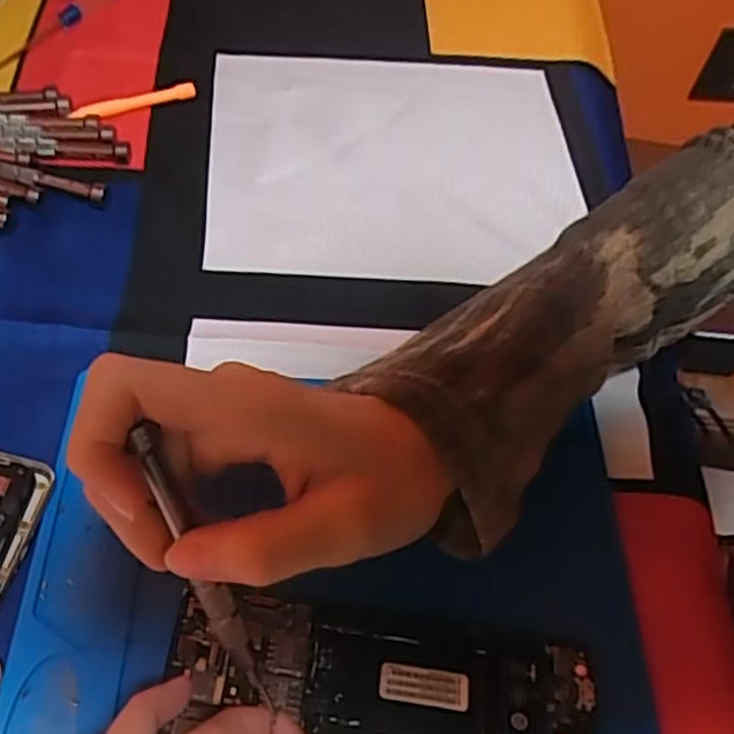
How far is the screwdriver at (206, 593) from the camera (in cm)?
21.9
